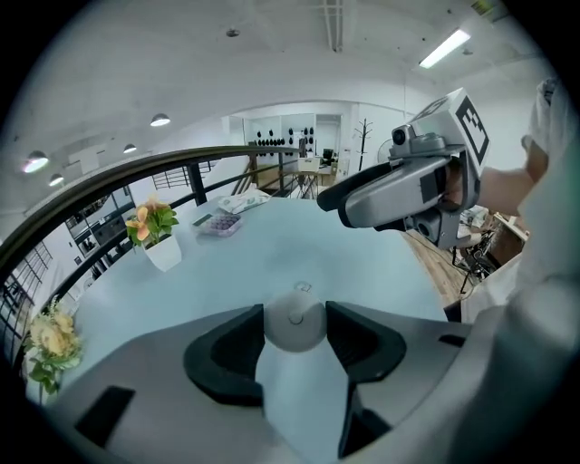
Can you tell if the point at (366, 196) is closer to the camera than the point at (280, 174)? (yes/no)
yes
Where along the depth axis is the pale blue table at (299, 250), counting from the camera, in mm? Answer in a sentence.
Along the camera's viewing axis, the pale blue table at (299, 250) is 298mm out.
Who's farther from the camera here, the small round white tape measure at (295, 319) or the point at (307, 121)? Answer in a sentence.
As for the small round white tape measure at (295, 319) and the point at (307, 121), the farther away is the point at (307, 121).
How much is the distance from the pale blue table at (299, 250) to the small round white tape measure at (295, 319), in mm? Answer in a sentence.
In the real scene, the pale blue table at (299, 250) and the small round white tape measure at (295, 319) are separated by 212mm, point to point.
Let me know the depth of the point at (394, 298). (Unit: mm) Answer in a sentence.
The range from the camera to the point at (394, 298) is 185mm.
